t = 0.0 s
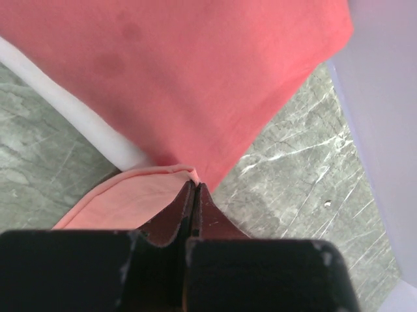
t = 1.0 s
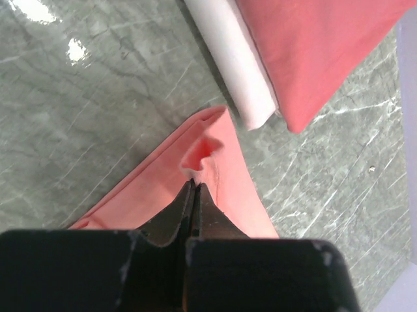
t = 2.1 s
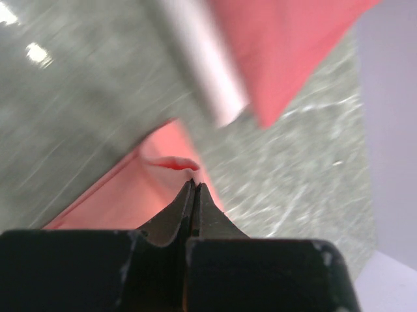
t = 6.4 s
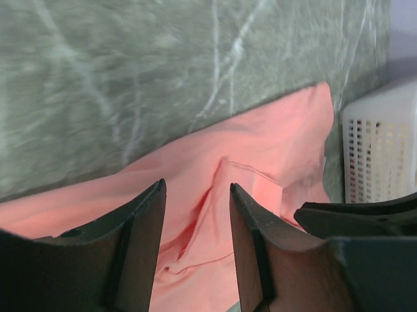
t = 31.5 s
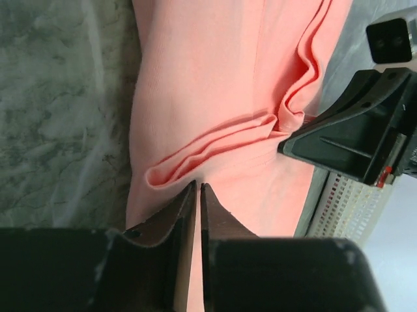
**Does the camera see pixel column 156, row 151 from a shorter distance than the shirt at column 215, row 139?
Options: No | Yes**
Yes

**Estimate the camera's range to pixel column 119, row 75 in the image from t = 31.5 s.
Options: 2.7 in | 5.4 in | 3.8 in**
3.8 in

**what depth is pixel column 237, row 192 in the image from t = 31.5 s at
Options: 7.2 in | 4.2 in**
7.2 in

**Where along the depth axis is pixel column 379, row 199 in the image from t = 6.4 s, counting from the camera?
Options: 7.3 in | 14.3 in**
14.3 in

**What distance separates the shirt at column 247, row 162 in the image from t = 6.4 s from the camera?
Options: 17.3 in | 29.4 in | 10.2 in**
10.2 in

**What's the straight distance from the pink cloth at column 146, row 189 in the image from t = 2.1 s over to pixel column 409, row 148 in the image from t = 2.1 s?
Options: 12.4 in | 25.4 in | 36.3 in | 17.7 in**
17.7 in

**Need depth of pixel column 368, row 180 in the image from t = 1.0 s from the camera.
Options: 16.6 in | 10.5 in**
16.6 in

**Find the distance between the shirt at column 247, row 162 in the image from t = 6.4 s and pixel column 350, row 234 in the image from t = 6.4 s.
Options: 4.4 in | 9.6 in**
4.4 in

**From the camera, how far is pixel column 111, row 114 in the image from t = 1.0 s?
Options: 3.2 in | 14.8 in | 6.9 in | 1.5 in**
6.9 in

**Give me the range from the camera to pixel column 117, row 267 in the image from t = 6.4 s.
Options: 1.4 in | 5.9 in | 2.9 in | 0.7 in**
2.9 in

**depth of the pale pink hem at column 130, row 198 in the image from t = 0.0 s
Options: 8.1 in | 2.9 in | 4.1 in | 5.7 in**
8.1 in

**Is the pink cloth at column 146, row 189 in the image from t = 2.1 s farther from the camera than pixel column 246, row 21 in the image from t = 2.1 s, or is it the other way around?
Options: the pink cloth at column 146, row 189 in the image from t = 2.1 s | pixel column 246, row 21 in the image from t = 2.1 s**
the pink cloth at column 146, row 189 in the image from t = 2.1 s

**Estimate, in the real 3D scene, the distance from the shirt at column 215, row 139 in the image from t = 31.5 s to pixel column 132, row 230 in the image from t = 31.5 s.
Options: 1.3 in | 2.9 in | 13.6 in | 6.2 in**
2.9 in

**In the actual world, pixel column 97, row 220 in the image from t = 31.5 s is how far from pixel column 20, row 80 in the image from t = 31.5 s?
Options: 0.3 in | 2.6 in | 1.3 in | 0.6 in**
2.6 in

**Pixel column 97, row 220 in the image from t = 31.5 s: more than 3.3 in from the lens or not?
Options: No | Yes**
Yes

